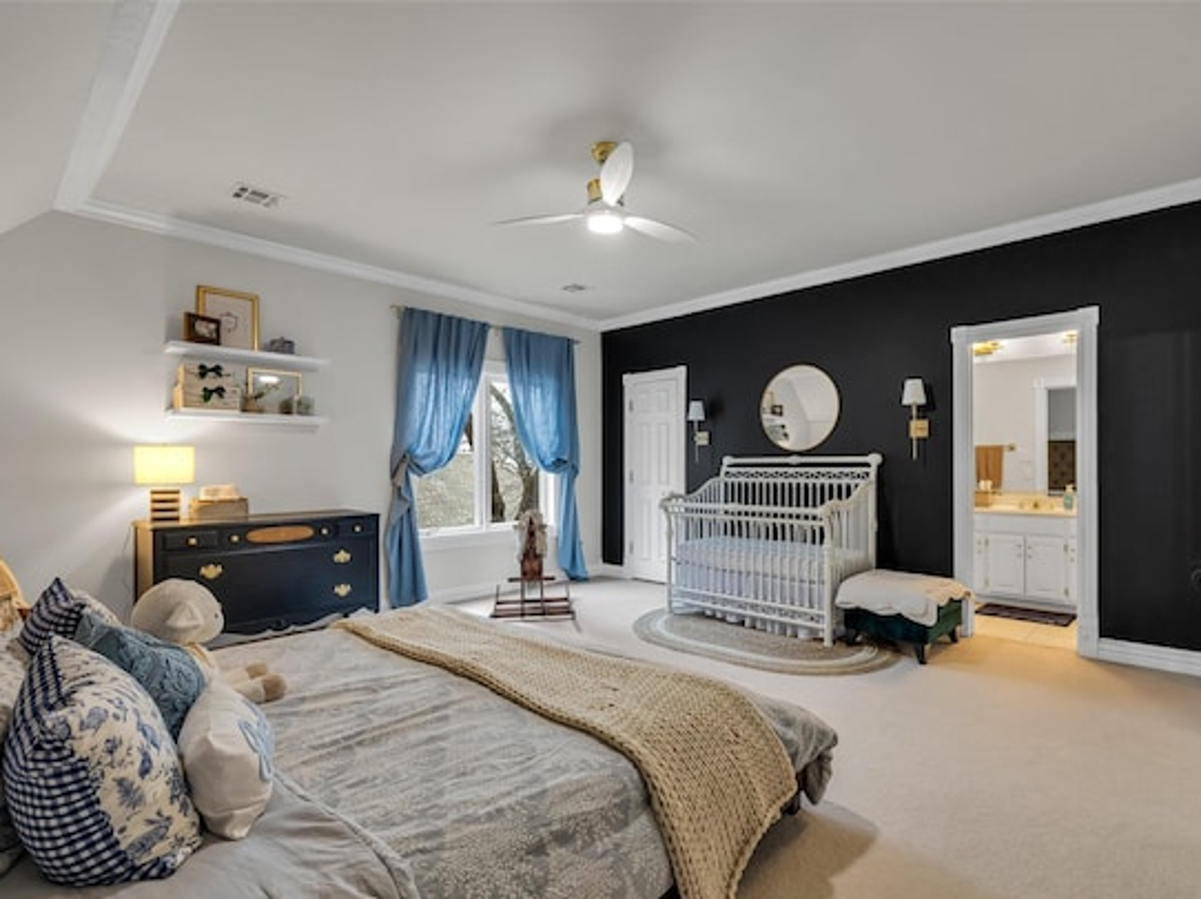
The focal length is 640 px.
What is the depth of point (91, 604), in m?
1.588
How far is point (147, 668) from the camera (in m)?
1.350
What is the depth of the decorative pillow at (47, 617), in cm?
146.8
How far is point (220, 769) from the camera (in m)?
1.141
